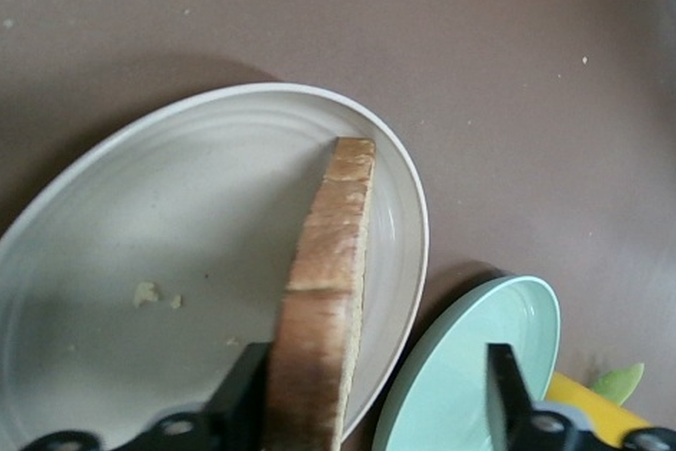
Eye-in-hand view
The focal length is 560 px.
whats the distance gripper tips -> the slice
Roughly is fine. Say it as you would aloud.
Four centimetres
